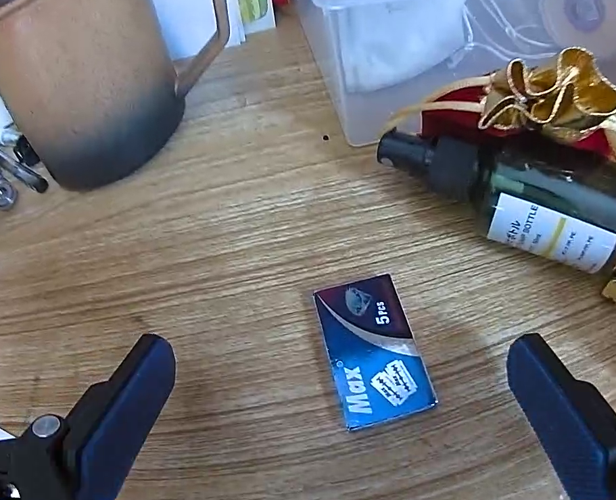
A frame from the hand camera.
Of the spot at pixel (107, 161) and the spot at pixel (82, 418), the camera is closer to the spot at pixel (82, 418).
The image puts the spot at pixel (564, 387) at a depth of 0.08m.
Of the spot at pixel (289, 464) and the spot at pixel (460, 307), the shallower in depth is the spot at pixel (289, 464).
